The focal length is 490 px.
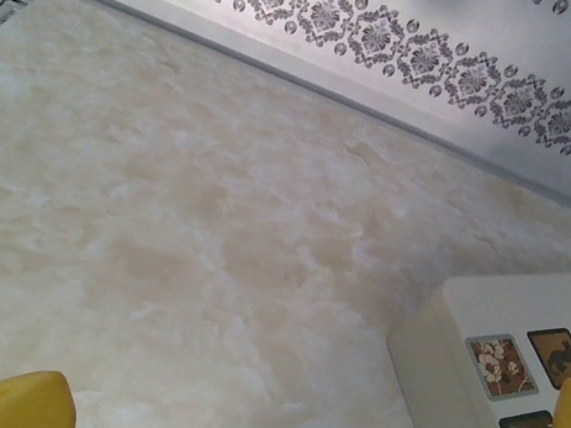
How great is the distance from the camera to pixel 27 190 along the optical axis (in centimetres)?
36.1

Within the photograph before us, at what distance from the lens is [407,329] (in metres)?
0.34

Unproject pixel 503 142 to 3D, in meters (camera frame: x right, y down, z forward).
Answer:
(0.266, -0.087, 0.578)

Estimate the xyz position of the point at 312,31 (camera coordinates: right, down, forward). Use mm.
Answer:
(30, -200, 535)

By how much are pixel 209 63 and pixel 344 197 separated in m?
0.21

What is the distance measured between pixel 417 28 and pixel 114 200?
0.35 meters

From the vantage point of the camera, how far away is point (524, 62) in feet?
1.67

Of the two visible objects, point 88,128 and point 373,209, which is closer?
point 88,128

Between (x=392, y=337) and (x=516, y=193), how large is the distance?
0.29 m

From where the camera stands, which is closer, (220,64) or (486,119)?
(220,64)

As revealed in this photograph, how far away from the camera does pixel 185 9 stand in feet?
1.79

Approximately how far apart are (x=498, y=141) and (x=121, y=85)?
431 mm

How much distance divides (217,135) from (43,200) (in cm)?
16.2

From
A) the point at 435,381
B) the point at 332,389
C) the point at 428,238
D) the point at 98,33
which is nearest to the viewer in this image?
the point at 435,381

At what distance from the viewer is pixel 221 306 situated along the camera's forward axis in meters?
0.35

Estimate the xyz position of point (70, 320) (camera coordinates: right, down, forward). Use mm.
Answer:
(-136, 67, 312)

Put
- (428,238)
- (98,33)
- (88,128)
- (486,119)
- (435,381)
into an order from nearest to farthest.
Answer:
1. (435,381)
2. (88,128)
3. (428,238)
4. (98,33)
5. (486,119)

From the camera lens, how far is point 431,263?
1.442ft

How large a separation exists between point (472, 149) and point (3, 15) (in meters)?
0.53

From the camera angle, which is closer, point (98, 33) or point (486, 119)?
point (98, 33)

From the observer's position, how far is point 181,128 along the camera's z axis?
450mm

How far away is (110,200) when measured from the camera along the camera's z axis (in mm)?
377

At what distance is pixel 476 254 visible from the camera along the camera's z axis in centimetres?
46.5
